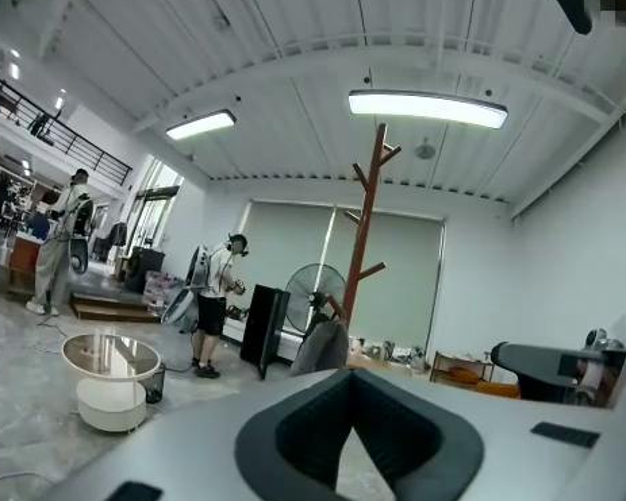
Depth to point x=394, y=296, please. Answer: About 2.65 m
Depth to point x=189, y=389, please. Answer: About 1.49 m
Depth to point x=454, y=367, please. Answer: About 1.81 m
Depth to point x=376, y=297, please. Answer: About 2.73 m
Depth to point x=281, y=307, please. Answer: About 2.58 m
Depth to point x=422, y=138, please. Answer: About 1.85 m
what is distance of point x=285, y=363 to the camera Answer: About 2.67 m
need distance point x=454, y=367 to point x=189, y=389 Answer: About 2.82 m
